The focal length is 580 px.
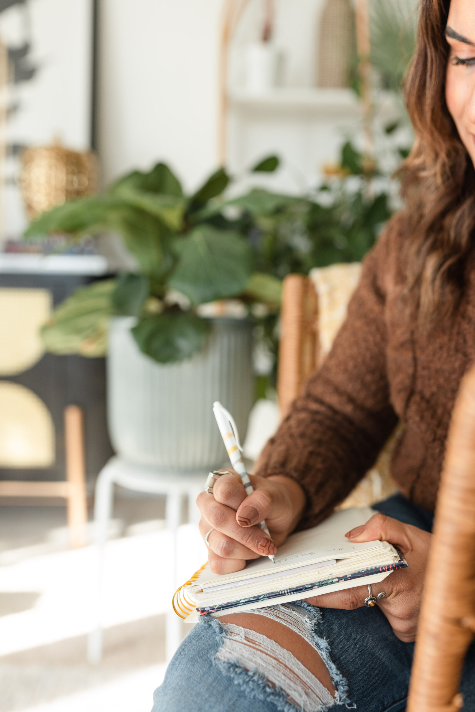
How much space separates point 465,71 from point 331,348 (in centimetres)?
37

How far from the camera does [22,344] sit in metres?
1.72

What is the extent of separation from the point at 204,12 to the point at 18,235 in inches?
40.5

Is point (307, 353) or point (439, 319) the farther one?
point (307, 353)

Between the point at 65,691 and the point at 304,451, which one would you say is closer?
the point at 304,451

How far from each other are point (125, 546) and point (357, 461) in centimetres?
121

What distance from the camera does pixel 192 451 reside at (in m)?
1.20

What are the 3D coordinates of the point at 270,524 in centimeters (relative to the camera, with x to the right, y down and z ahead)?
(3, 17, 59)

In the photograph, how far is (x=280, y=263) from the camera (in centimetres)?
162

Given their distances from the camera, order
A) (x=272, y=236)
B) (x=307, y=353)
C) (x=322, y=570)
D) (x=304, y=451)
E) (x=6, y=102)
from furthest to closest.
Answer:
(x=6, y=102)
(x=272, y=236)
(x=307, y=353)
(x=304, y=451)
(x=322, y=570)

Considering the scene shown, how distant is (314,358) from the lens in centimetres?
112

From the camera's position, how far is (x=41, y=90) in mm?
2008

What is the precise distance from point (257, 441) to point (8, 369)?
963 millimetres

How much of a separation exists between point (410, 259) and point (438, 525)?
0.51 metres

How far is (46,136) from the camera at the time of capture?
2.02 m

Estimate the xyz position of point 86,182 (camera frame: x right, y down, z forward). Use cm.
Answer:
(-47, -55, 184)

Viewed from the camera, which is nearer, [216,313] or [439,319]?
[439,319]

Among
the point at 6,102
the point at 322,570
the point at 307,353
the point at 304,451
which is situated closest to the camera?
the point at 322,570

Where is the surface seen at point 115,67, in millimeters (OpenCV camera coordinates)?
(-434, -1026, 2080)

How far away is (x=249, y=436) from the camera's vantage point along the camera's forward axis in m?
2.23

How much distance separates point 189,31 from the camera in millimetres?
2082

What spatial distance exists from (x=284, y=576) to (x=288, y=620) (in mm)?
45

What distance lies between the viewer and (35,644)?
1288 millimetres
